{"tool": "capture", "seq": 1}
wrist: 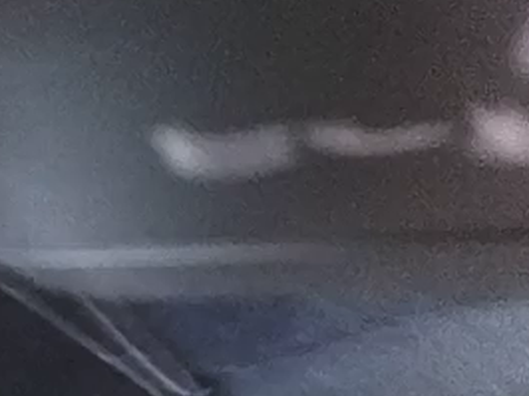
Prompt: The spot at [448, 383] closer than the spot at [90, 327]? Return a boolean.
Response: False

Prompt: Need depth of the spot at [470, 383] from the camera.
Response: About 16.1 cm.

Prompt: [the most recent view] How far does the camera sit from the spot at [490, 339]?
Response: About 16.4 cm.

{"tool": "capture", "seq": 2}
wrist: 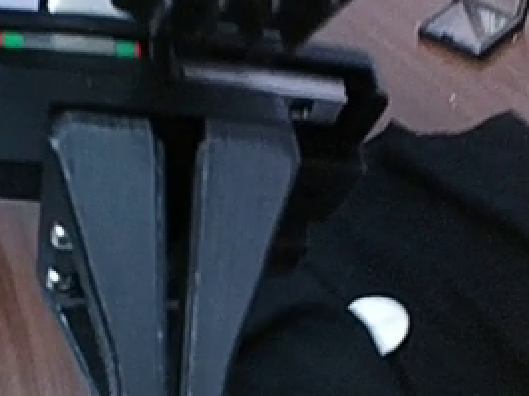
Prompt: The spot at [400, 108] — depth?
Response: About 53.1 cm.

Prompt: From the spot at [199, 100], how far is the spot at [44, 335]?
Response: About 33.8 cm.

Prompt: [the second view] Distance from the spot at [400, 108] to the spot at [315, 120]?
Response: About 39.0 cm.

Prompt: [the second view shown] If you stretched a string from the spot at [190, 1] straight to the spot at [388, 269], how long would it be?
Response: About 33.6 cm.

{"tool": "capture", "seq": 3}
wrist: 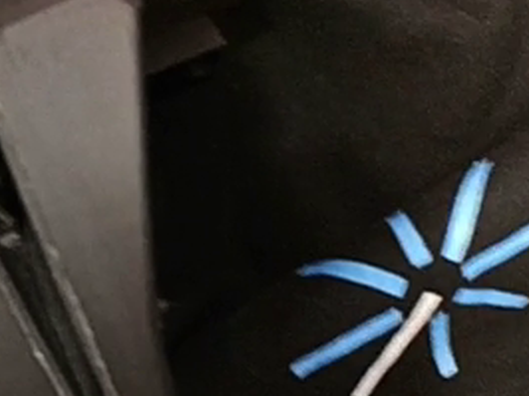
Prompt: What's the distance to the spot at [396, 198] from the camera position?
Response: About 14.3 cm.

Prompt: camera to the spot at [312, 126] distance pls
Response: About 14.6 cm.

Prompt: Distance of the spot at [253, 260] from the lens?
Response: About 14.9 cm.

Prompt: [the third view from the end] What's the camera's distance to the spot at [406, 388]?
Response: About 16.4 cm.

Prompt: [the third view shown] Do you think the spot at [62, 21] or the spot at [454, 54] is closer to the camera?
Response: The spot at [62, 21].

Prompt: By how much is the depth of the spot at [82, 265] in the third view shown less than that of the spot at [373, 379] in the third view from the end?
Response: 8.8 cm.

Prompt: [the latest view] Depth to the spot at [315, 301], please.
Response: About 14.5 cm.

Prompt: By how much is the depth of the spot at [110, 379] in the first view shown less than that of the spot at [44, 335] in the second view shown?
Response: 32.7 cm.

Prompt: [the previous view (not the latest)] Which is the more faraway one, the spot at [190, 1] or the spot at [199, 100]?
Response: The spot at [199, 100].

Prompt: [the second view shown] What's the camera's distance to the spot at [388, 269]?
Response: About 41.3 cm.

